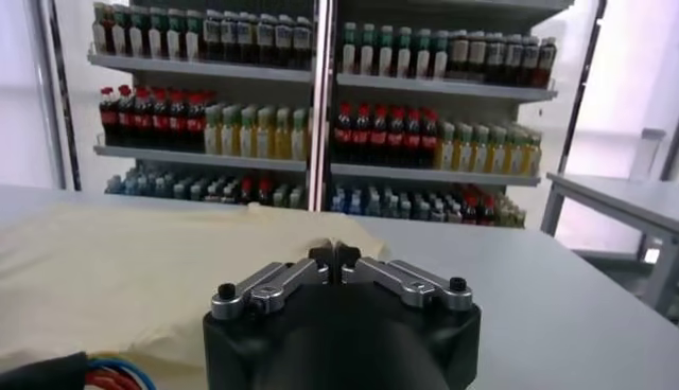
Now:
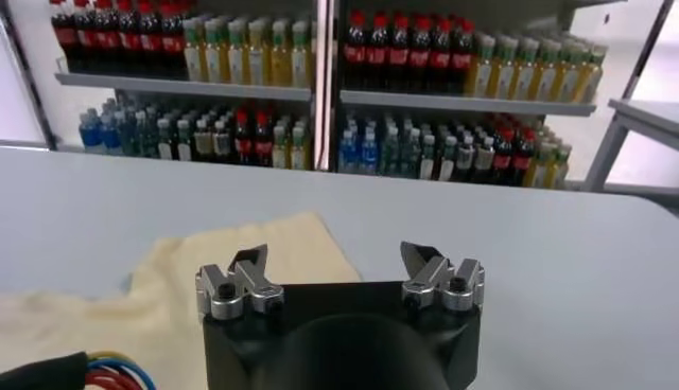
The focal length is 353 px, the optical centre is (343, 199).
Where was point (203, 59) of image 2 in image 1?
[218, 137]
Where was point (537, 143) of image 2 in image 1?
[497, 209]
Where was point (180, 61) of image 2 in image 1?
[200, 138]
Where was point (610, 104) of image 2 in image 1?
[547, 176]
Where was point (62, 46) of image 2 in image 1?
[104, 125]
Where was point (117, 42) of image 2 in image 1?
[149, 123]
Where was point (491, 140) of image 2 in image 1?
[459, 206]
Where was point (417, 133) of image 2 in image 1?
[396, 199]
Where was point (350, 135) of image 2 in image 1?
[339, 200]
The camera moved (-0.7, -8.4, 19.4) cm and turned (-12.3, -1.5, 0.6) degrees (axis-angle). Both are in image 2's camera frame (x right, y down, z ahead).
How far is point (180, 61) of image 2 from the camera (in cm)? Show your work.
Same point in image 1: (200, 138)
Lens distortion: small
With the camera's turn undone = (200, 138) rotated by (12.3, 1.5, -0.6) degrees = (201, 58)
Parallax in x = 201 − 180 = 21 px
Pixels from centre = 201 − 343 = -142 px
Depth = (focal length × move right − pixels from centre × move ahead) ÷ parallax = (353 × (-0.7) − (-142) × 19.4) ÷ 21 = (-247.1 − (-2754.8)) ÷ 21 = 2507.7 ÷ 21 = 119.4 cm
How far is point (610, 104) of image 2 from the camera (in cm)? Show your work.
Same point in image 1: (547, 176)
Lens distortion: small
With the camera's turn undone = (547, 176) rotated by (12.3, 1.5, -0.6) degrees = (567, 94)
Parallax in x = 567 − 610 = -43 px
Pixels from centre = 567 − 343 = 224 px
Depth = (focal length × move right − pixels from centre × move ahead) ÷ parallax = (353 × (-0.7) − 224 × 19.4) ÷ (-43) = (-247.1 − 4345.6) ÷ (-43) = -4592.7 ÷ (-43) = 106.8 cm
